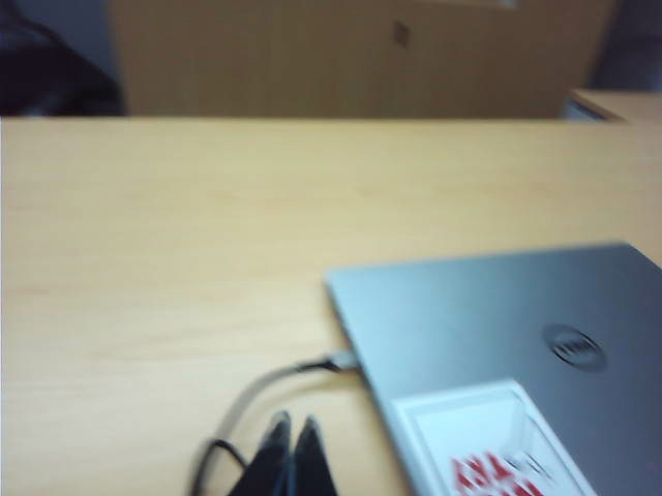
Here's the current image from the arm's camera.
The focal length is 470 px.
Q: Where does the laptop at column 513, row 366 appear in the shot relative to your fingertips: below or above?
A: Above.
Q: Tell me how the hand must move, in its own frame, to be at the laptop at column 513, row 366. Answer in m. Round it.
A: Right by 0.13 m, down by 0.15 m and forward by 0.18 m.
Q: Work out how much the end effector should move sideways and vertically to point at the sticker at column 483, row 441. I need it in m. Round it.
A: Right by 0.09 m and down by 0.15 m.
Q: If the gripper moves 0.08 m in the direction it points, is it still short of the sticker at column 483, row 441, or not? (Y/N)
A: Y.
